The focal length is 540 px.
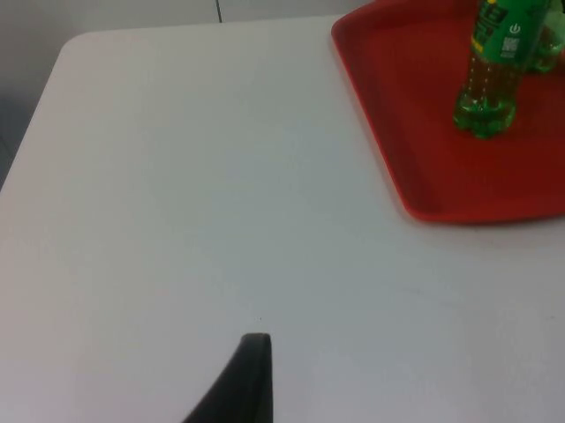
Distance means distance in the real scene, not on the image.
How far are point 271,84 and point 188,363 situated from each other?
1.169 feet

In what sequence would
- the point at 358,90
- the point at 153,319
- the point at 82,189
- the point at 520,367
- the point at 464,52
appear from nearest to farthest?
1. the point at 520,367
2. the point at 153,319
3. the point at 82,189
4. the point at 358,90
5. the point at 464,52

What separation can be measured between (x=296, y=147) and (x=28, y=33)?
1.415ft

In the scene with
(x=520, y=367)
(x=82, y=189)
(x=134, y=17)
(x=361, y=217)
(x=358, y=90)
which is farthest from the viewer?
(x=134, y=17)

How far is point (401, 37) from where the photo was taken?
687mm

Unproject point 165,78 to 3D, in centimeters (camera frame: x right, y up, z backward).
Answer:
(-14.6, 17.3, -66.1)

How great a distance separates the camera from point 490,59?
0.49 metres

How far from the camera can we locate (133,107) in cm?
62.9

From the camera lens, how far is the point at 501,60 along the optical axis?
48.2 cm

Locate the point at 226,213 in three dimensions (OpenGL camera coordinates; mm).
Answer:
(-57, 7, -516)

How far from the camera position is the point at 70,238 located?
50.8 centimetres

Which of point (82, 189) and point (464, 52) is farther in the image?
point (464, 52)

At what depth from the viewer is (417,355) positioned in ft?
1.36

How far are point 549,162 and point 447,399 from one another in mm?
273

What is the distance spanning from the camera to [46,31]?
0.73 metres

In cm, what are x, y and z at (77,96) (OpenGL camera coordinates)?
(-24.7, 14.8, -64.8)

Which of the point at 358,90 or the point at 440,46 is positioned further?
the point at 440,46

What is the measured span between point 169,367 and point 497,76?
384mm

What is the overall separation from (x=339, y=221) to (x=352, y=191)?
0.132 ft

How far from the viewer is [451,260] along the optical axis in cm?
46.8

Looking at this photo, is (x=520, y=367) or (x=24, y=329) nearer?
(x=520, y=367)

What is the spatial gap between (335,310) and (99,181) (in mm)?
279

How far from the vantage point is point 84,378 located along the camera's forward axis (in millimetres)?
418
